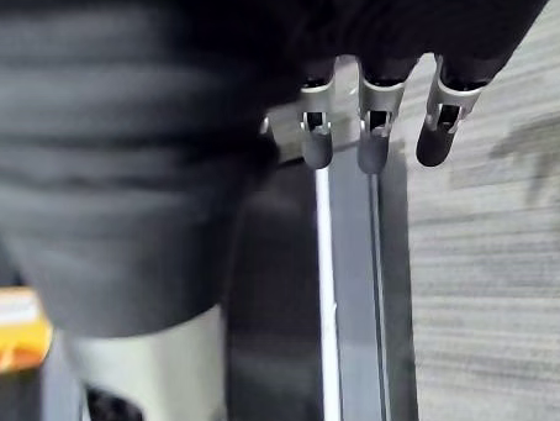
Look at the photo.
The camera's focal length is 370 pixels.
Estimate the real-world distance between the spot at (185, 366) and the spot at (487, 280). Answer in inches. 22.9
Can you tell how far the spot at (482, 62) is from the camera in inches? 3.2
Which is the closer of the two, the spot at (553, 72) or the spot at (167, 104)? spot at (167, 104)
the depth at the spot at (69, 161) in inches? 2.1
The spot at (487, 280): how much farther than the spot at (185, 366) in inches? 18.4
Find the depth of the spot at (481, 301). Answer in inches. 21.5
